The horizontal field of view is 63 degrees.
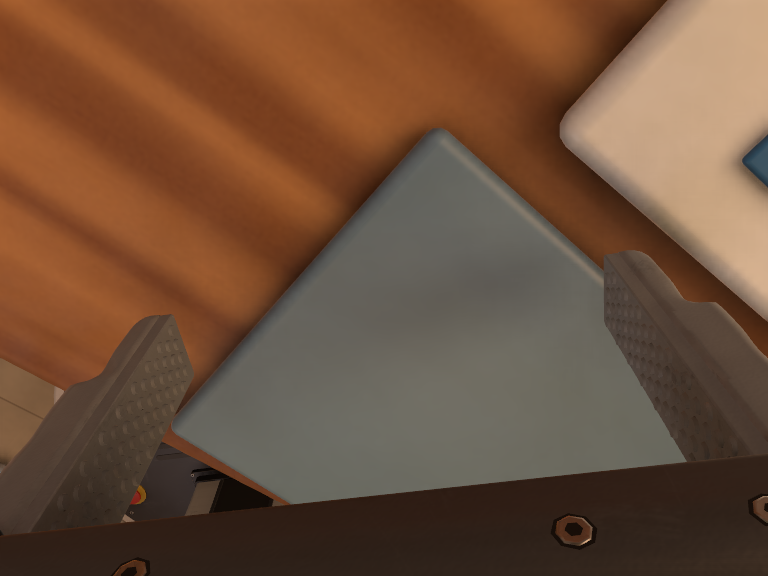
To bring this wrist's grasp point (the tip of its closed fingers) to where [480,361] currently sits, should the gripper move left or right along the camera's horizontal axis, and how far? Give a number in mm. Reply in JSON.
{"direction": "right", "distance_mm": 28}

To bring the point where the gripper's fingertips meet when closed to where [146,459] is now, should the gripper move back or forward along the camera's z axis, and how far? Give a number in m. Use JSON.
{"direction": "back", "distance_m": 0.024}

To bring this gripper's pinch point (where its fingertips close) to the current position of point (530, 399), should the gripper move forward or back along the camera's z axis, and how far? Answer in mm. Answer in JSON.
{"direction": "forward", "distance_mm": 29}

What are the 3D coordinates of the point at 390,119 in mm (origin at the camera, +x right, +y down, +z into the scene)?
(2, -44, 164)

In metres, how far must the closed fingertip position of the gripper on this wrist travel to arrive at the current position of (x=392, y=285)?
0.015

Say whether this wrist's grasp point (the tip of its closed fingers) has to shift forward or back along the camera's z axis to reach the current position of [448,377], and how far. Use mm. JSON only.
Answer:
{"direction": "forward", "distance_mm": 26}

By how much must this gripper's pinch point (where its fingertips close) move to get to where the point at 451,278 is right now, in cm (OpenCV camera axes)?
(1.8, -1.0, 1.1)

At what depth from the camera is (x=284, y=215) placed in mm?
176

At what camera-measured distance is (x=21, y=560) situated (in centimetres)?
7.7

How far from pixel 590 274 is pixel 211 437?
12.8 centimetres

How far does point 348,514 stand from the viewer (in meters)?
0.075

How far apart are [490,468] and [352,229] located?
9.4 centimetres

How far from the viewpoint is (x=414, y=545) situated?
70 mm

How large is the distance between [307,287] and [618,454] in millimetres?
114

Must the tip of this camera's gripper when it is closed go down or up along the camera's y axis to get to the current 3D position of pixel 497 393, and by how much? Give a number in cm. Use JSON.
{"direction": "down", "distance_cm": 2.5}

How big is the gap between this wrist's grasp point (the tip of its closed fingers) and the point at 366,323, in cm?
1.9

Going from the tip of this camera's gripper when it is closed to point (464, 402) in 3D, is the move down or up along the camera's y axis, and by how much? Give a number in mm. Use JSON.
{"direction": "down", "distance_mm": 28}

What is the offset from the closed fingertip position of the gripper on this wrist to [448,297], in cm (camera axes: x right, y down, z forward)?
(1.7, -0.5, 1.4)

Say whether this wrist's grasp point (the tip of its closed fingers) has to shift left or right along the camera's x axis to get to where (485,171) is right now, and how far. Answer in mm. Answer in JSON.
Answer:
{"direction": "right", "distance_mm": 25}

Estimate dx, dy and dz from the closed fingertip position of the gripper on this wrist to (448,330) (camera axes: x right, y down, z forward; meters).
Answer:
(0.018, 0.005, 0.018)
